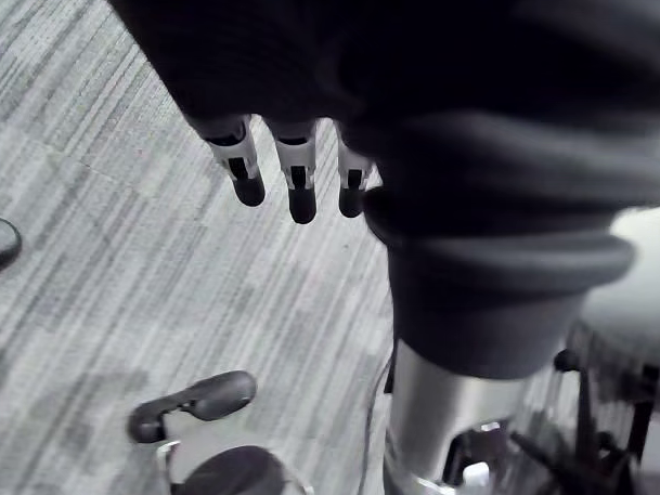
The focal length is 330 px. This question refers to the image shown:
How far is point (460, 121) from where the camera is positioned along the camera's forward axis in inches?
2.20

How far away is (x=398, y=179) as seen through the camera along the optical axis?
6.9 centimetres

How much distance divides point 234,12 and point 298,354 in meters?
0.63

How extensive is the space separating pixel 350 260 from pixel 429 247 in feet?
2.05

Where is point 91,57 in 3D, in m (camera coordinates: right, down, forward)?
(-0.366, -0.292, 0.528)

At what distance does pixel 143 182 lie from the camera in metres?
0.55

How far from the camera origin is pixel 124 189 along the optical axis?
0.54 m

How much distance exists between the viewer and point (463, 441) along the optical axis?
0.373 ft

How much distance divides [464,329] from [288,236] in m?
0.57

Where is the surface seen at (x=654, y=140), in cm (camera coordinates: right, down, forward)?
(6.3, -2.1, 6.2)

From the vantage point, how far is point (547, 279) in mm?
74

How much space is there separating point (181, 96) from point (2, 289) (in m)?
0.57

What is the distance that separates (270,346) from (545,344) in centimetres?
58.0

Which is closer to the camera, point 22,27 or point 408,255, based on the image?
point 408,255

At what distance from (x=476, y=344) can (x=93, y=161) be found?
24.08 inches

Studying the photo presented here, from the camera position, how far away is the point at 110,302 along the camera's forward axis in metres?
0.52

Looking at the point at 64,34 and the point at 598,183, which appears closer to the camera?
the point at 598,183

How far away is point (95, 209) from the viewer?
521mm

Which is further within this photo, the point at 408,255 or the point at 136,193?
the point at 136,193

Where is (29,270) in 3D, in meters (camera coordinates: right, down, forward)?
(-0.427, 0.033, 0.486)

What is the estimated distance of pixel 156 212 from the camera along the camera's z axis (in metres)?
0.55
